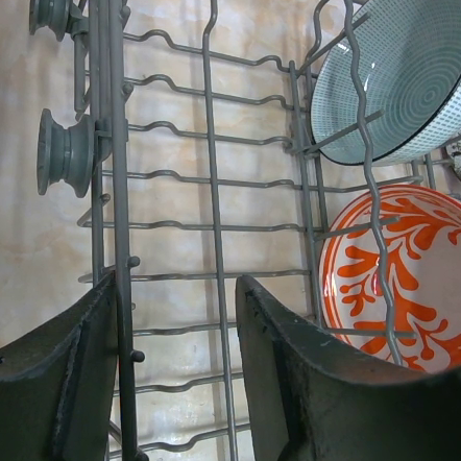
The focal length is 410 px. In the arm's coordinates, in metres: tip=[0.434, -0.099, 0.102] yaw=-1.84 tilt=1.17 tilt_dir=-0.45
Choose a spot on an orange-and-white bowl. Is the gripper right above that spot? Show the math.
Orange-and-white bowl: at (447, 253)
Going straight down, the gripper lands at: (125, 304)
Offset right in the image ≈ 0.167 m
Offset up in the image ≈ 0.027 m
Image right, in the arm's axes = (cos(yaw), sin(yaw)) = (cos(-1.84), sin(-1.84)) = (-0.266, -0.964)
Image up, in the arm's axes = (-sin(yaw), cos(yaw)) = (0.964, -0.266)
Move = offset right · image right + offset up · image up = 0.167 · (-0.266, -0.964) + 0.027 · (0.964, -0.266) = (-0.018, -0.168) m
New position = tip + move = (0.434, -0.099) + (-0.018, -0.168) = (0.416, -0.267) m
Length of the move = √((-0.018)² + (-0.168)²) = 0.169 m
Lined up (within 0.02 m)? 0.169 ≥ 0.02, so no
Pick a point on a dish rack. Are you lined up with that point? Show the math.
Dish rack: at (97, 139)
Going straight down, the gripper lands at: (125, 304)
Offset right in the image ≈ -0.034 m
Offset up in the image ≈ 0.049 m
Image right, in the arm's axes = (cos(yaw), sin(yaw)) = (cos(-1.84), sin(-1.84)) = (-0.266, -0.964)
Image up, in the arm's axes = (-sin(yaw), cos(yaw)) = (0.964, -0.266)
Move = offset right · image right + offset up · image up = -0.034 · (-0.266, -0.964) + 0.049 · (0.964, -0.266) = (0.056, 0.020) m
New position = tip + move = (0.434, -0.099) + (0.056, 0.020) = (0.490, -0.079) m
Length of the move = √(0.056² + 0.020²) = 0.059 m
Lined up (within 0.02 m)? 0.059 ≥ 0.02, so no
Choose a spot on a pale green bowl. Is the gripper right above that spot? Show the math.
Pale green bowl: at (429, 39)
Going straight down, the gripper lands at: (125, 304)
Offset right in the image ≈ 0.146 m
Offset up in the image ≈ 0.144 m
Image right, in the arm's axes = (cos(yaw), sin(yaw)) = (cos(-1.84), sin(-1.84)) = (-0.266, -0.964)
Image up, in the arm's axes = (-sin(yaw), cos(yaw)) = (0.964, -0.266)
Move = offset right · image right + offset up · image up = 0.146 · (-0.266, -0.964) + 0.144 · (0.964, -0.266) = (0.100, -0.179) m
New position = tip + move = (0.434, -0.099) + (0.100, -0.179) = (0.534, -0.278) m
Length of the move = √(0.100² + (-0.179)²) = 0.205 m
Lined up (within 0.02 m)? 0.205 ≥ 0.02, so no
